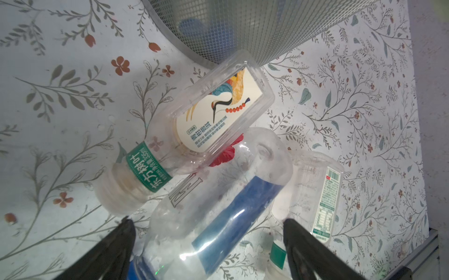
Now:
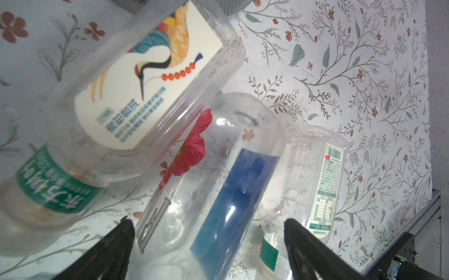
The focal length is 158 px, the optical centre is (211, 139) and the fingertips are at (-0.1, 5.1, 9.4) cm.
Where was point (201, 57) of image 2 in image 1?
[249, 100]
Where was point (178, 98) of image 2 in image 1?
[233, 124]
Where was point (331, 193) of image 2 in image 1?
[331, 206]
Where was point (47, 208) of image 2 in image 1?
[143, 185]
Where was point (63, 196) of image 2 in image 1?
[153, 178]
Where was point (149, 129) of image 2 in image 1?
[214, 141]
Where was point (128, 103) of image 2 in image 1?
[205, 124]
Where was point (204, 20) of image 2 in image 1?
[253, 79]
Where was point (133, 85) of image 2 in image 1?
[209, 113]
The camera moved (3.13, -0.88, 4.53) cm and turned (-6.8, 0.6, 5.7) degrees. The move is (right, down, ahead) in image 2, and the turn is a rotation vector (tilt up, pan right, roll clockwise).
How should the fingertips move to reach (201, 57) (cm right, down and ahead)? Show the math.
Match in image 1: (249, 100)
Lens distortion: small
Without the rotation = (249, 100) rotated by (6.8, -0.6, -5.7) degrees = (244, 76)
Shift in x = 244 - 201 = 43 px
Pixels from centre = 244 - 211 = 33 px
Depth = (focal length * move right - pixels from centre * move ahead) / shift = (158 * 3.13 - 33 * 4.53) / 43 = (494.54 - 149.49) / 43 = 345.05 / 43 = 8.0 cm
Right of the camera ≈ -0.5 cm
Down from the camera ≈ -3.9 cm
Offset = (right, down, depth) - fingertips = (-0.5, -3.9, 8.0) - (-0.1, 5.1, 9.4) = (-0.4, -9.0, -1.4) cm
Would the fingertips close on that exact spot? no
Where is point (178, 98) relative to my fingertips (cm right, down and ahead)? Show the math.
Match in image 1: (233, 124)
Lens distortion: small
Without the rotation = (233, 124) rotated by (6.8, -0.6, -5.7) degrees = (229, 103)
Shift in x = 229 - 178 = 51 px
Pixels from centre = 229 - 211 = 18 px
Depth = (focal length * move right - pixels from centre * move ahead) / shift = (158 * 3.13 - 18 * 4.53) / 51 = (494.54 - 81.54) / 51 = 413 / 51 = 8.1 cm
Right of the camera = (x - centre x) * depth / focal length = (178 - 211) * 8.1 / 158 = -1.7 cm
Down from the camera = (y - centre y) * depth / focal length = (98 - 139) * 8.1 / 158 = -2.1 cm
Offset = (right, down, depth) - fingertips = (-1.7, -2.1, 8.1) - (-0.1, 5.1, 9.4) = (-1.6, -7.2, -1.3) cm
Would the fingertips close on that exact spot? no
